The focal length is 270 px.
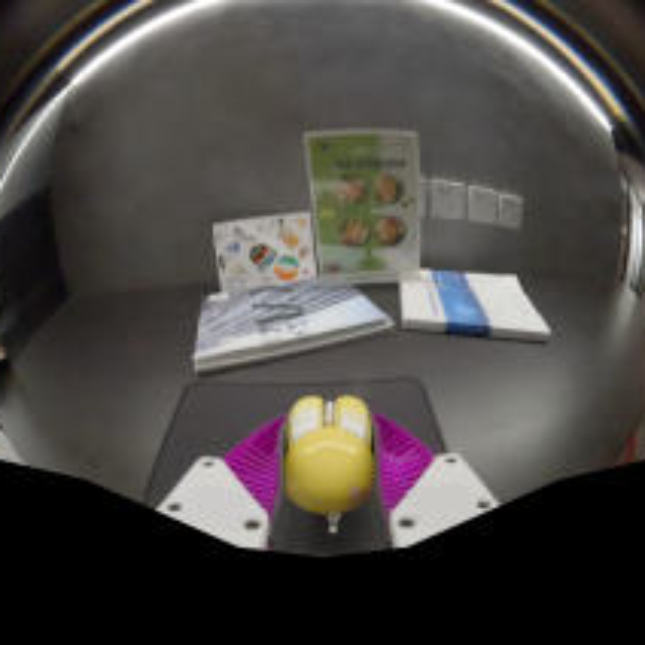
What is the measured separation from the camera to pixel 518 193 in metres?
0.49

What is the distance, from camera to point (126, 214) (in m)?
0.51

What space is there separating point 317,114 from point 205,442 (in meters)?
0.60

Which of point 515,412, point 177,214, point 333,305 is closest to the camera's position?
point 515,412

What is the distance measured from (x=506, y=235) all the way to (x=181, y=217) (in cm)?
83.1

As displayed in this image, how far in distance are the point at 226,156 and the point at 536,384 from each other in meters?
0.71

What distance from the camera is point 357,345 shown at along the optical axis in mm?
388

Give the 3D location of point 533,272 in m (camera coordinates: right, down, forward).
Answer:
(0.649, -0.149, 0.609)

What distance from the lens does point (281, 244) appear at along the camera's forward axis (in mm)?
548

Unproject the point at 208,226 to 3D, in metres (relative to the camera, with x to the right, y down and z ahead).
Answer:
(-0.265, -0.221, 0.549)

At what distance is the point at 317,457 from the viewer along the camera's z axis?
11.3cm

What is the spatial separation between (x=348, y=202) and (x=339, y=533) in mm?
499

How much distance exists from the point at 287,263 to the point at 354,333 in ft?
0.81

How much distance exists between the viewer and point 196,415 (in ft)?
0.90

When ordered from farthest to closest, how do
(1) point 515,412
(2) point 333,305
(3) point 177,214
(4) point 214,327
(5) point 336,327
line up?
(3) point 177,214 > (2) point 333,305 > (4) point 214,327 > (5) point 336,327 > (1) point 515,412

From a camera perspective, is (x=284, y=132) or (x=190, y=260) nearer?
(x=284, y=132)

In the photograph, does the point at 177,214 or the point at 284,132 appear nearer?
the point at 284,132

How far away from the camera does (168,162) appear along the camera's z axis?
45.7cm

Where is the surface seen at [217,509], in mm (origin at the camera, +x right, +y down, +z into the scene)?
(-34, 61, 64)

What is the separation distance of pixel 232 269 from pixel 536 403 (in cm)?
60.0

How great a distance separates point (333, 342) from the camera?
1.276ft

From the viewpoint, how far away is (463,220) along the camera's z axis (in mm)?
545

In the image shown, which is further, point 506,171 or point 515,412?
point 506,171
